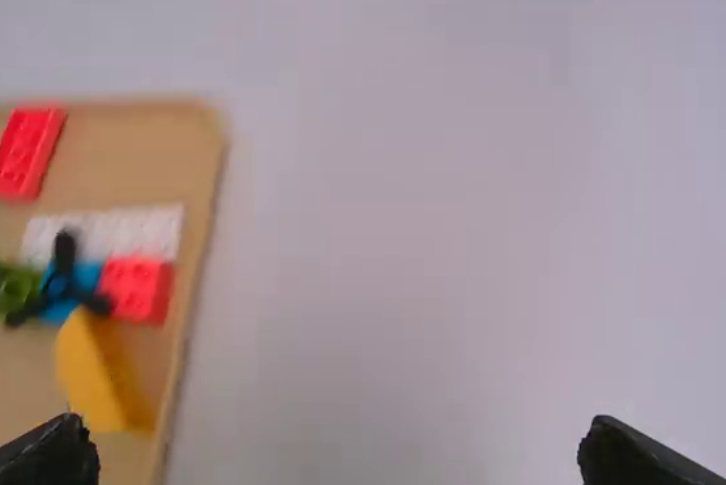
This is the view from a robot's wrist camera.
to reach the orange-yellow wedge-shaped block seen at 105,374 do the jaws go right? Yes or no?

No.

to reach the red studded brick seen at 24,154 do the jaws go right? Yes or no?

No.

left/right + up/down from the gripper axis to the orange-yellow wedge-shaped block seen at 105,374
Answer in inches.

4.0 in to the left / 2.9 in down.

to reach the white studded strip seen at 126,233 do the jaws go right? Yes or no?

No.

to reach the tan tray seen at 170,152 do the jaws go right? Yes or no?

No.

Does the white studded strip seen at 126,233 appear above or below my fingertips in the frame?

Above.

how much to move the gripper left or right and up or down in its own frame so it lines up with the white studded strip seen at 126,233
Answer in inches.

4.4 in to the left / 1.4 in down.

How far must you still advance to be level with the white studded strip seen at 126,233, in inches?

7.3 in.

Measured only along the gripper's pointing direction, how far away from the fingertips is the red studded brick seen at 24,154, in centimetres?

23.3 cm.

